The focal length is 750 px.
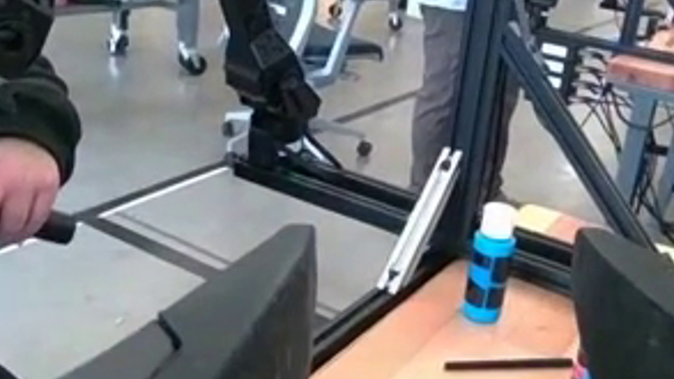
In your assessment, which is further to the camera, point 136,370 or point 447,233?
point 447,233

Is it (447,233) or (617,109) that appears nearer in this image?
(447,233)

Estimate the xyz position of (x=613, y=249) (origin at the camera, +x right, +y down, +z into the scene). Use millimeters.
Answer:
(35, 8, 94)

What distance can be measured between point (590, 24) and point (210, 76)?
2.696 meters

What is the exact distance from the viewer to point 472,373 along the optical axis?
57.2 centimetres

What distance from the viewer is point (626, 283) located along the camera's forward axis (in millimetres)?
86

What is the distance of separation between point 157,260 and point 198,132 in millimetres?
1234

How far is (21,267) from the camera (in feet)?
7.519

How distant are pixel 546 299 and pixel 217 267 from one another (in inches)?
70.57

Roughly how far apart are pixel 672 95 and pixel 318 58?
1732mm

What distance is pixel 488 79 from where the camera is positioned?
681 mm

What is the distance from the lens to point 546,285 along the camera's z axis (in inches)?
27.80

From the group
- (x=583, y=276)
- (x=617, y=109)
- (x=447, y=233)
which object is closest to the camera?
(x=583, y=276)

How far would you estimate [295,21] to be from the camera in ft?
9.637

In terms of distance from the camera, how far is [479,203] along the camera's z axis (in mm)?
732

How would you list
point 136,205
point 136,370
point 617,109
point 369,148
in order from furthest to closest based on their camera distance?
point 369,148 > point 136,205 > point 617,109 > point 136,370

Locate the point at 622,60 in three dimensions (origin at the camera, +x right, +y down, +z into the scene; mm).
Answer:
(734, -331, 1854)

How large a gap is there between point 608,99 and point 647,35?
344 millimetres

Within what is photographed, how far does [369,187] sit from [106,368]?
77.4 centimetres

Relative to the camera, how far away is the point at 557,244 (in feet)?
2.449

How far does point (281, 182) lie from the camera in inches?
33.95

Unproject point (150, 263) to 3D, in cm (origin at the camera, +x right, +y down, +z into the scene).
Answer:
(-57.1, 22.2, 237.7)
